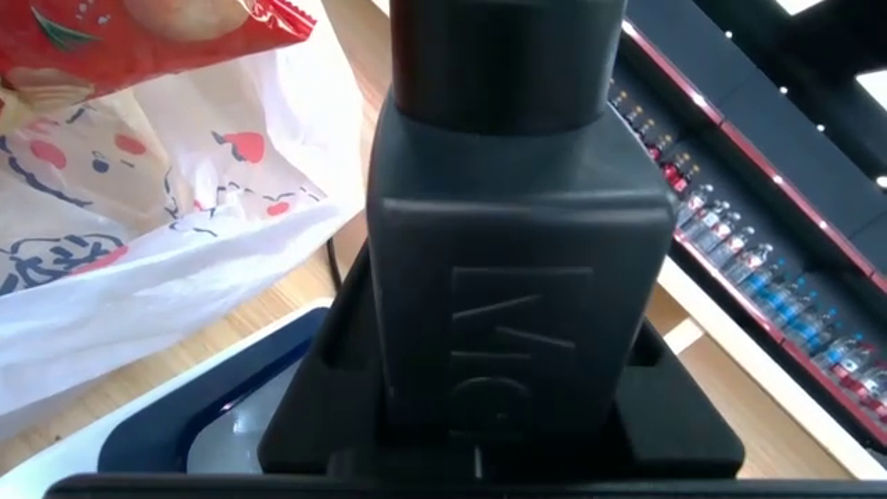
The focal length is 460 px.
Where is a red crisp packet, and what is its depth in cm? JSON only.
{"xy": [85, 47], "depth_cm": 14.7}
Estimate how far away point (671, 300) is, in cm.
34.6
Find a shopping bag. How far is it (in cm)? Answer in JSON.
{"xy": [183, 185], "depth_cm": 21.7}
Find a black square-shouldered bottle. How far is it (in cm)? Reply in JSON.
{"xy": [519, 205], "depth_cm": 4.9}
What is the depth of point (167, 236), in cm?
16.2
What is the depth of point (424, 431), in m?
0.07
